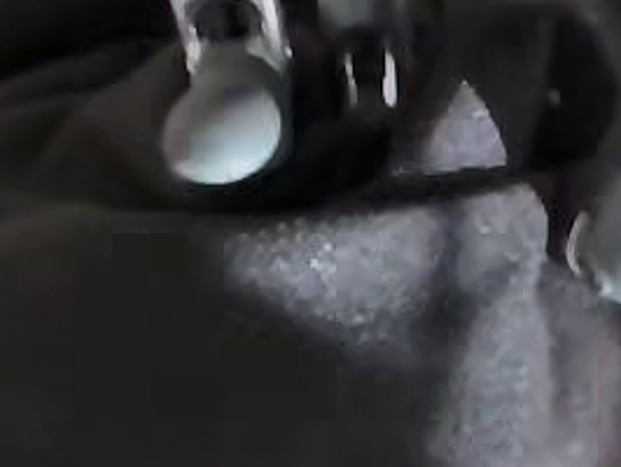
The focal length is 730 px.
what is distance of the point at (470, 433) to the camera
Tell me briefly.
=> Roughly 104 mm from the viewpoint.
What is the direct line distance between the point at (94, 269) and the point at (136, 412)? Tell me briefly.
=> Just about 21 mm.
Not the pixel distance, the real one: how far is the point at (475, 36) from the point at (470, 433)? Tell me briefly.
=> Best guess: 60 mm.
